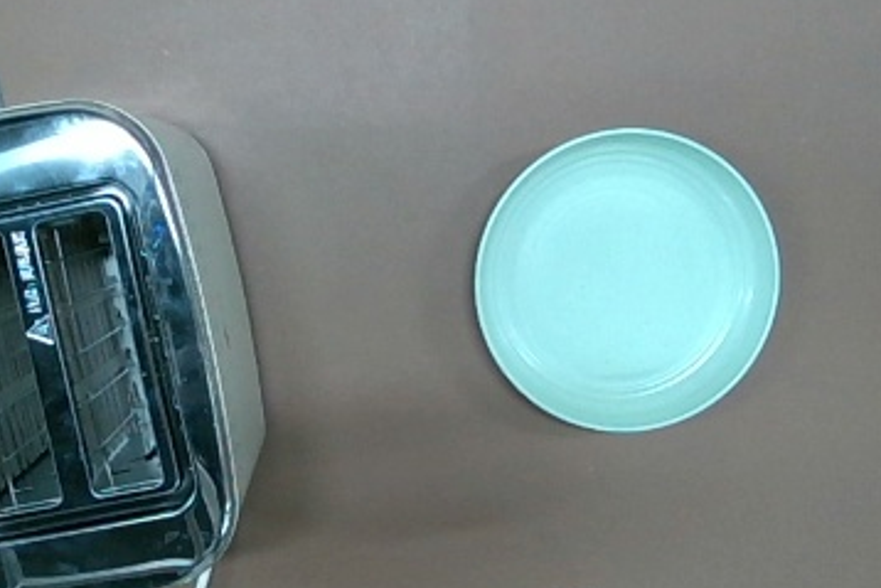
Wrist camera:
Measured across, the pale green plate comes to 19.8 cm.
Measured from the camera, the pale green plate is 63.5 cm away.
